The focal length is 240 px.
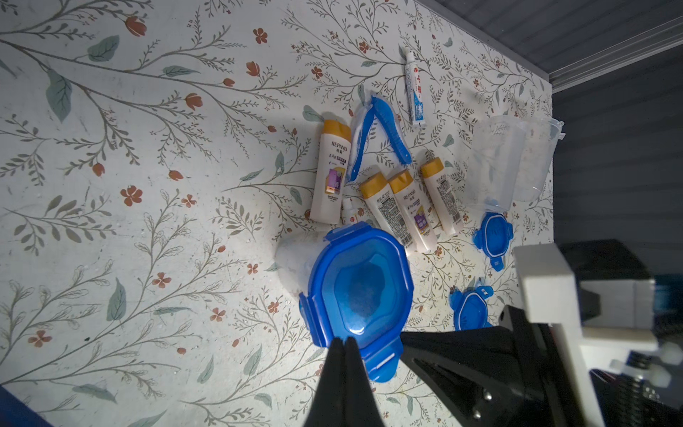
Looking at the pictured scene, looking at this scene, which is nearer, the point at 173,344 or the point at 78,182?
the point at 78,182

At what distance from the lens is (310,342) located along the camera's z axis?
29.6 centimetres

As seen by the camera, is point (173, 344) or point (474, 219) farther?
point (474, 219)

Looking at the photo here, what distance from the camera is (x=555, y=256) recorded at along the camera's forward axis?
10.6 centimetres

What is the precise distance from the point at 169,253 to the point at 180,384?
121 mm

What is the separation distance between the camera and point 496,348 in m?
0.154

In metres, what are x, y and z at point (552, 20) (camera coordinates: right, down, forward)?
(0.425, -0.362, 0.478)

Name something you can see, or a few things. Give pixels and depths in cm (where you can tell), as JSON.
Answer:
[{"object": "tabletop", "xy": [148, 258], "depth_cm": 22.5}, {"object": "blue lid", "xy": [354, 289]}]

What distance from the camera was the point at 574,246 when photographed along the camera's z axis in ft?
0.352

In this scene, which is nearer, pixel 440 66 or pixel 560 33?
pixel 440 66

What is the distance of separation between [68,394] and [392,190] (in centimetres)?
37.5

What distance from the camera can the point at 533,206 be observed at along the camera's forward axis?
548 mm

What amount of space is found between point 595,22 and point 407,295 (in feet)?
2.276

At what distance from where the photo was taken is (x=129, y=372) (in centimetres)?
21.7

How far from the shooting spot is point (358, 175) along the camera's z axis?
1.101 ft

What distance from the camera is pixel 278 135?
0.284 metres

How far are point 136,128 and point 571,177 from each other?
0.874m

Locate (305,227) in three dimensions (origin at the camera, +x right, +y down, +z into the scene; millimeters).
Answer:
(-43, 17, 297)
